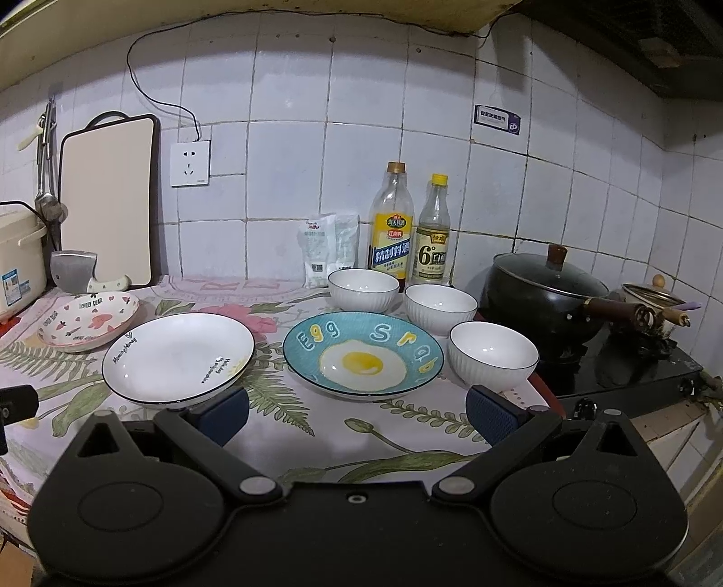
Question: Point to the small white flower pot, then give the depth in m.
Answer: not found

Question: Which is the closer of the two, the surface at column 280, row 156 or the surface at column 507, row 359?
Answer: the surface at column 507, row 359

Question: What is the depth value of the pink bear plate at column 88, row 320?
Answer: 0.454 m

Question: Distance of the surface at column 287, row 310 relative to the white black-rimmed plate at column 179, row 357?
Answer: 0.216 m

